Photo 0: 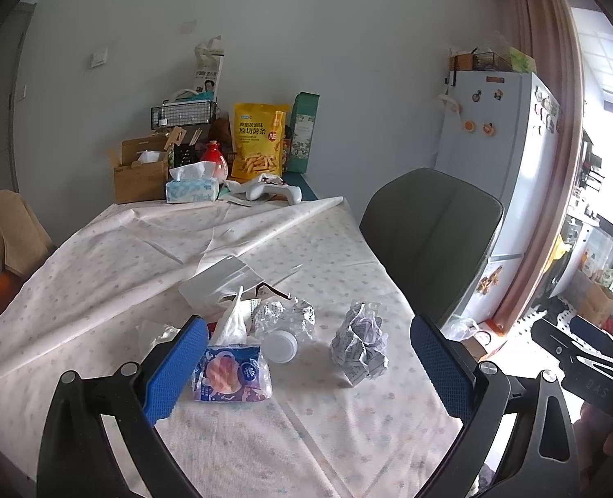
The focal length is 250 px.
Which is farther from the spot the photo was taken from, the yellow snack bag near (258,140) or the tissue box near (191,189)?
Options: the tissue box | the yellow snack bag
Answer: the yellow snack bag
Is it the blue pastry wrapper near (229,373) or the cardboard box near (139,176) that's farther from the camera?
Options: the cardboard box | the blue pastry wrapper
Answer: the cardboard box
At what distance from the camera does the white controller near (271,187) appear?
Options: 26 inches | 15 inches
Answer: 26 inches
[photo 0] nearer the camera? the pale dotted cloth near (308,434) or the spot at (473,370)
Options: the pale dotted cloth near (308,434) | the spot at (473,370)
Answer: the spot at (473,370)
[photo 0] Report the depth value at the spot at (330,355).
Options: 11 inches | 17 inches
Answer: 11 inches
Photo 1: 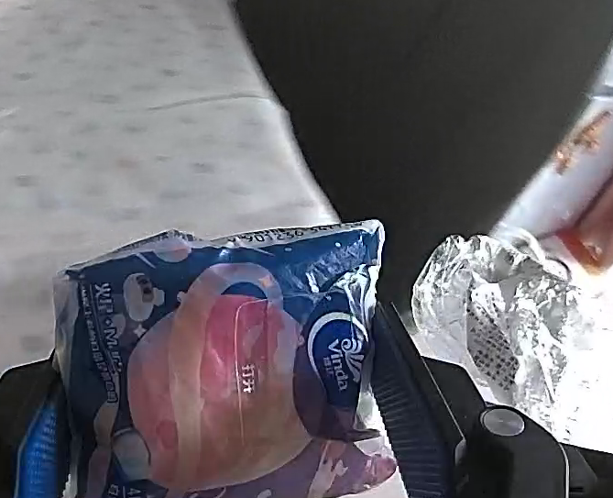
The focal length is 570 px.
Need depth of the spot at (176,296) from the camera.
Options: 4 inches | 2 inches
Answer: 4 inches
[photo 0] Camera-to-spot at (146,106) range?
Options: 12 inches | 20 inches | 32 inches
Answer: 32 inches
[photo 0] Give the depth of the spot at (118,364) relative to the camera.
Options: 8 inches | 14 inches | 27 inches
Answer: 8 inches
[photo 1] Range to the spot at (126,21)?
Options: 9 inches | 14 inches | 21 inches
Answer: 14 inches
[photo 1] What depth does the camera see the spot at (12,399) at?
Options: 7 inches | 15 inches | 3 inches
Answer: 3 inches
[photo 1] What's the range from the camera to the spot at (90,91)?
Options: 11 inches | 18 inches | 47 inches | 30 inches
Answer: 11 inches
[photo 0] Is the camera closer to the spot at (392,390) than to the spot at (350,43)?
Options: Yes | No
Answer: Yes
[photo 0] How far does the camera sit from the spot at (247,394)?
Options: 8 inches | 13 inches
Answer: 8 inches
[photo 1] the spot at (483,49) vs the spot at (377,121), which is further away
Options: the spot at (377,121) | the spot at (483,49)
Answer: the spot at (377,121)
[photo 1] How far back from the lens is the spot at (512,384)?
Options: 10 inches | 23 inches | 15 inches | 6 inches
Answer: 6 inches
